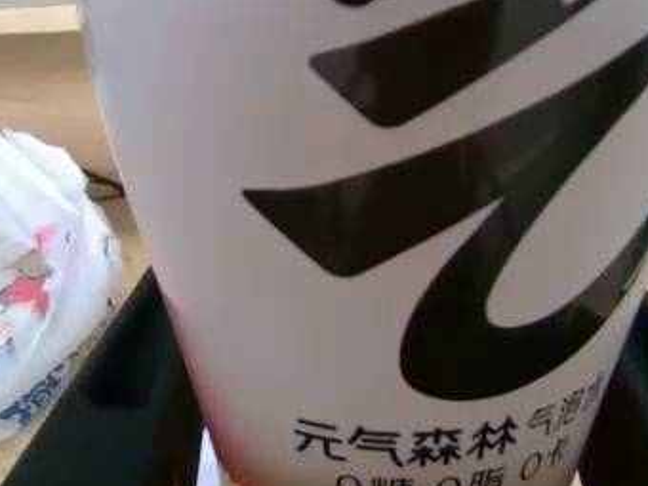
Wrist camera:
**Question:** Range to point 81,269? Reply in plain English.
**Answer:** The distance between the lens and point 81,269 is 14.8 in.

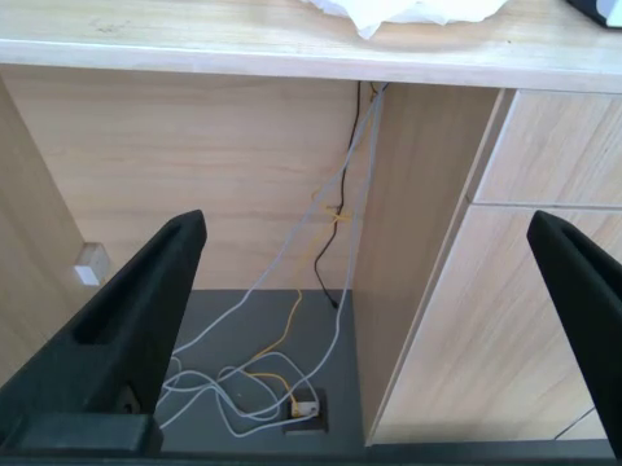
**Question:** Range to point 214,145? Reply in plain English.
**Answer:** The distance between the lens and point 214,145 is 38.3 in.

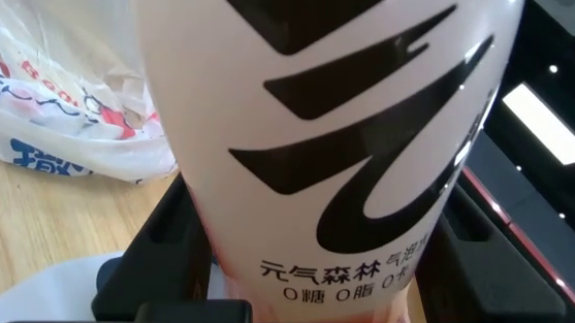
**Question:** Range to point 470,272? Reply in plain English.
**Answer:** The distance between the lens and point 470,272 is 2.8 in.

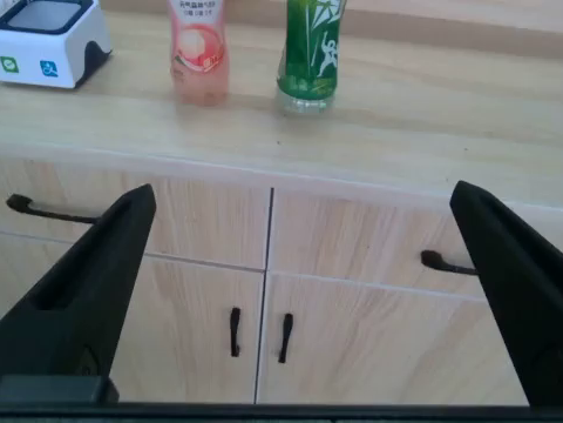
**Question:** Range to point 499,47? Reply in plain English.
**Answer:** The distance between the lens and point 499,47 is 23.7 in.

